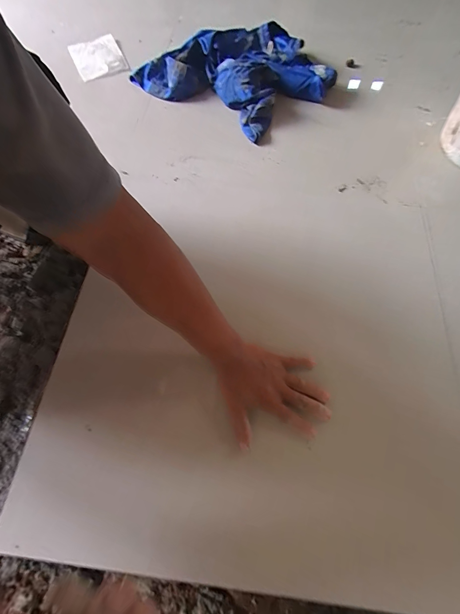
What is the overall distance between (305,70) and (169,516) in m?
0.89

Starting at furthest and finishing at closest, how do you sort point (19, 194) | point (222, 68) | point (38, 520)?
point (222, 68)
point (38, 520)
point (19, 194)

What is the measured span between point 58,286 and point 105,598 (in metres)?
0.43

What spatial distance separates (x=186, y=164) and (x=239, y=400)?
497mm

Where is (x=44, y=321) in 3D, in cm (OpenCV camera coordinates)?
(-30.8, 2.4, 48.4)

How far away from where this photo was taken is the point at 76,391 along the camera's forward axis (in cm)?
41.1

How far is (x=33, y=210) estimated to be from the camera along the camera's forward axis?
0.22m

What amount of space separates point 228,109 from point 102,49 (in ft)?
1.37

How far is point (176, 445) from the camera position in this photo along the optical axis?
0.40 m

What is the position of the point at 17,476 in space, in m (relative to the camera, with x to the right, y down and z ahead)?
(-0.279, 0.223, 0.384)

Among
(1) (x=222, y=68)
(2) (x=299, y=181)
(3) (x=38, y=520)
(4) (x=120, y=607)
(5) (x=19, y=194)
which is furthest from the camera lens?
(1) (x=222, y=68)

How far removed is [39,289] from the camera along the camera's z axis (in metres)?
0.51

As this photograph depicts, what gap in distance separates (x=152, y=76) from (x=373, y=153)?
565 mm

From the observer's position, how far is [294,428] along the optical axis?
0.40 meters

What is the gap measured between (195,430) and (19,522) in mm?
238

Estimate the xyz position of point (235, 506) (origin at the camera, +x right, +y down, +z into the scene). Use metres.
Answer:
(0.006, 0.251, 0.369)

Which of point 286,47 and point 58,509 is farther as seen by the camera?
point 286,47

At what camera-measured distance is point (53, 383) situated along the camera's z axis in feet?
1.34

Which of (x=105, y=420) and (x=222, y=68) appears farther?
(x=222, y=68)

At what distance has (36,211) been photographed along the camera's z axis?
0.738 feet

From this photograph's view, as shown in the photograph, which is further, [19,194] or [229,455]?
[229,455]

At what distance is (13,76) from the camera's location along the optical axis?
0.17m

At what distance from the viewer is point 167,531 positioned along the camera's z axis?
1.182 feet
